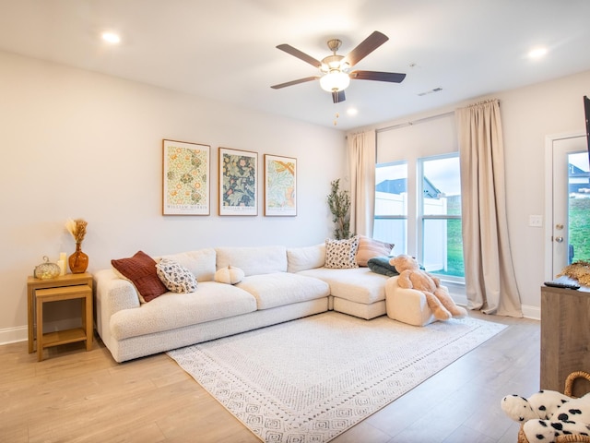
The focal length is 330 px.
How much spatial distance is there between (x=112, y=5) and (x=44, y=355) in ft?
9.29

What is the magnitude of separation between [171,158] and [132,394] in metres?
2.60

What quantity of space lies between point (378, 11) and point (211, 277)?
3034 millimetres

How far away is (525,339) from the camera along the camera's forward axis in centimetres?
315

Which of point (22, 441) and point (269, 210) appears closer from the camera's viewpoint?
point (22, 441)

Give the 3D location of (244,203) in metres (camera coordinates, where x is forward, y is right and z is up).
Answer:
(4.54, -0.69, 0.25)

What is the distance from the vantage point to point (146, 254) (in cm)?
354

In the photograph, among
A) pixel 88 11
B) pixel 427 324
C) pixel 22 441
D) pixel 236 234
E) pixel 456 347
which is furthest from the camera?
pixel 236 234

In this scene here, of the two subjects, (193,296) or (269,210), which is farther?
(269,210)

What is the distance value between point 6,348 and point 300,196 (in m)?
3.82

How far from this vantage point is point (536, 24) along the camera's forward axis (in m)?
2.57

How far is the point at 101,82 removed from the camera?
3463 mm

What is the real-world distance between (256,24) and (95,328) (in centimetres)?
320

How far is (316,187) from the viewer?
5469 millimetres

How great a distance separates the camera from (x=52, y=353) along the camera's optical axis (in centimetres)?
282

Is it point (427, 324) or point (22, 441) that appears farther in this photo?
point (427, 324)

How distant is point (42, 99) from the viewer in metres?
3.17

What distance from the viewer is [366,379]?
7.70ft

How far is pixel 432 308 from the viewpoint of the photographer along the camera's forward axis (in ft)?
11.4

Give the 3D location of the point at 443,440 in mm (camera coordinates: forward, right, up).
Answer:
(1720, 779, -1146)

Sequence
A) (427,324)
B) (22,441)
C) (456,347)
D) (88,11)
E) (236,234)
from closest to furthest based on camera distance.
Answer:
(22,441)
(88,11)
(456,347)
(427,324)
(236,234)

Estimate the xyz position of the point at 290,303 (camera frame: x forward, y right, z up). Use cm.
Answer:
(362, -5, -90)

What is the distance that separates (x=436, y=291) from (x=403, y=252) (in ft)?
4.95
